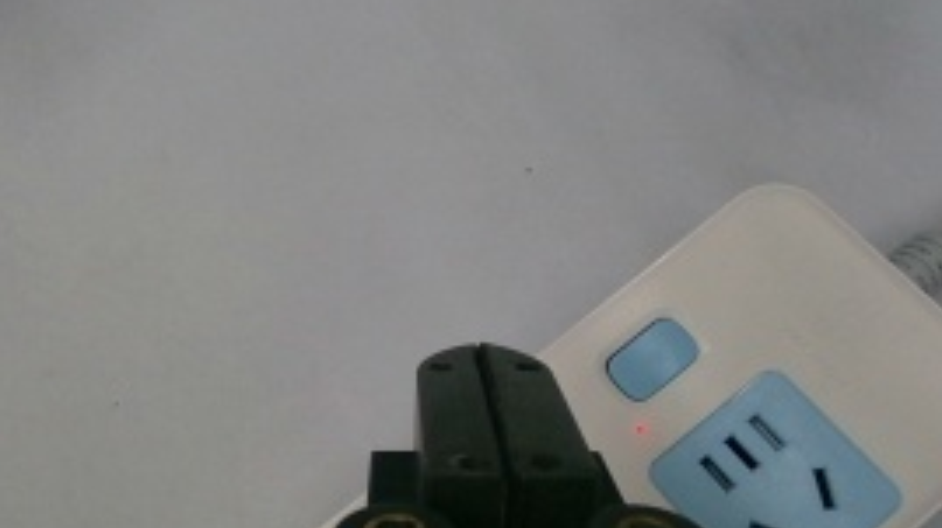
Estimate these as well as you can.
Give your best guess for how wide the blue switch at pixel column 653, row 358 is.
0.012 m
distance from the blue socket at pixel column 779, row 487 to the blue switch at pixel column 653, row 358?
[A] 0.011 m
[B] 0.034 m
[C] 0.019 m
B
I'm curious how long the blue switch at pixel column 653, row 358 is.
[A] 0.018 m
[B] 0.008 m
A
what depth is the blue socket at pixel column 779, row 487 at
[A] 1.079 m
[B] 0.551 m
[C] 0.282 m
[D] 0.144 m
D
